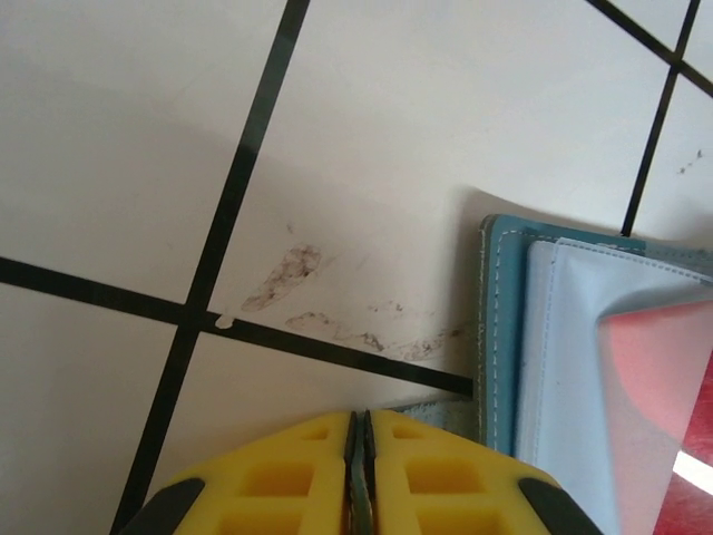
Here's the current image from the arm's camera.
What's the camera's distance to the point at (565, 505)? about 5.7 cm
Check which of the point at (23, 109) and the point at (486, 377) is farther from the camera. the point at (486, 377)
Please tell me the depth of the point at (406, 313) as seen from the camera. about 9.6 cm
What distance is the point at (108, 383) from the camera at? about 7.6 cm
Estimate how far the point at (75, 279) lies from the point at (108, 383) in the physical scene. about 1.9 cm
I'd like the distance from the camera to the point at (371, 250). about 9.2 cm
